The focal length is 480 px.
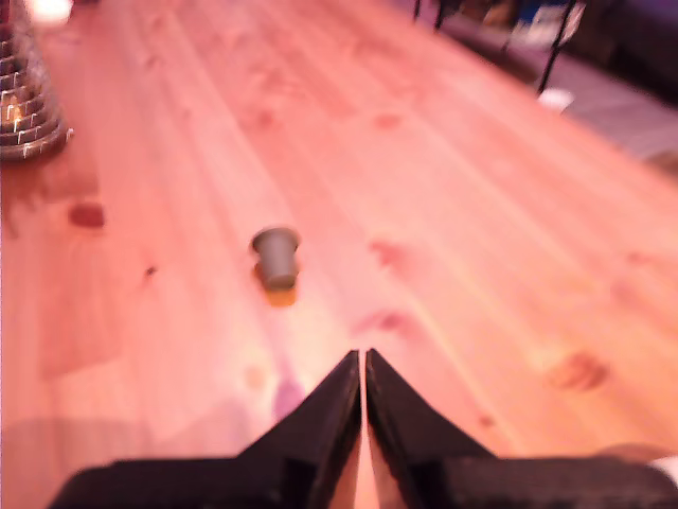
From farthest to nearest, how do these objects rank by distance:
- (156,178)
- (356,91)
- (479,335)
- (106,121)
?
(356,91)
(106,121)
(156,178)
(479,335)

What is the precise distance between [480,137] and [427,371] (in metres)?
0.314

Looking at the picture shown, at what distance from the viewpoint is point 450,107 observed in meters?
0.567

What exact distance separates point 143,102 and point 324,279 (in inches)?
13.43

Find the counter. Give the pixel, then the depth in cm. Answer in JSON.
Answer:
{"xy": [457, 212], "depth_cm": 41.9}

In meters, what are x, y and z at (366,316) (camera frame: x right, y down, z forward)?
(0.016, 0.040, 0.328)

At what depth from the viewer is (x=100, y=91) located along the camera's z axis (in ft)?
1.822

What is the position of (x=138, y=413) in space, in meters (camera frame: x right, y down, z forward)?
(-0.115, 0.087, 0.271)

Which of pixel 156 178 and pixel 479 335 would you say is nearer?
pixel 479 335

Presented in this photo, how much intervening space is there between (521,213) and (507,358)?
162 mm

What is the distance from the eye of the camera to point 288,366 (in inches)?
11.66

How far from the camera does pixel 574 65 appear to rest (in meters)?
2.534

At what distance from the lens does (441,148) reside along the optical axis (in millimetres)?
497

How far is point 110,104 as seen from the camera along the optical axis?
53.3 centimetres

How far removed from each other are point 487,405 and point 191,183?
30.8cm

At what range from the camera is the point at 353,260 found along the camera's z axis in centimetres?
36.9

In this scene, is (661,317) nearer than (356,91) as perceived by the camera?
Yes

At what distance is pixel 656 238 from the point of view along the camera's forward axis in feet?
1.325
